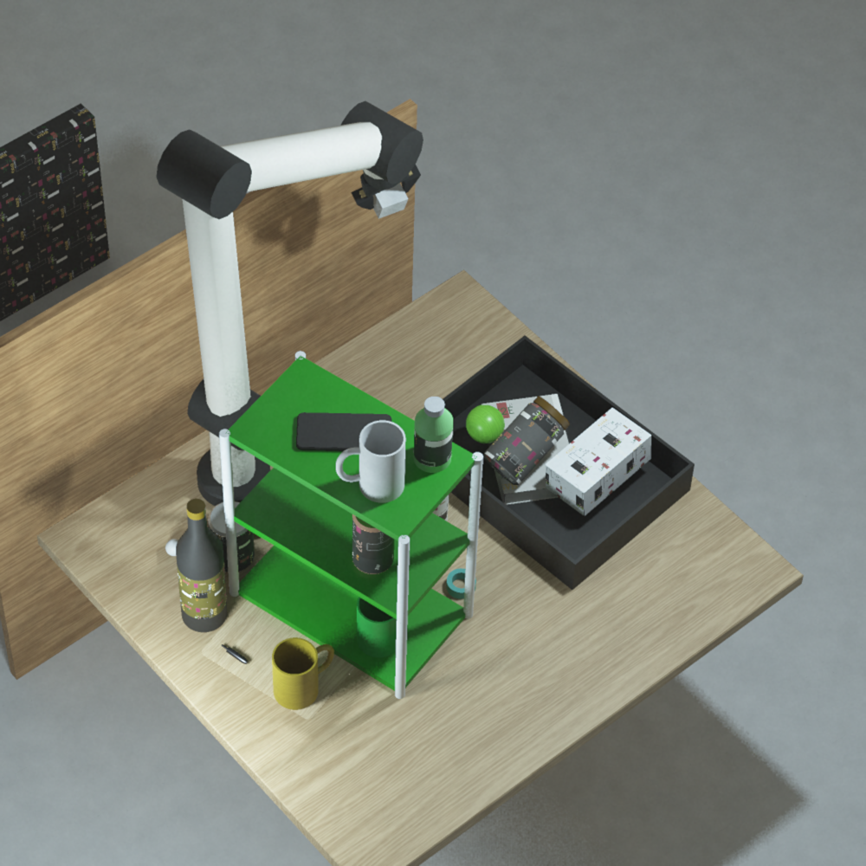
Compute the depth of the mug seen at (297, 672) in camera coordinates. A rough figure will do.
4.3 m
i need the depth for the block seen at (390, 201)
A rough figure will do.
4.5 m
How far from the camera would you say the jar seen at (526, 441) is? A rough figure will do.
4.5 m
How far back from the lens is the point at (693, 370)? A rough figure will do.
5.6 m
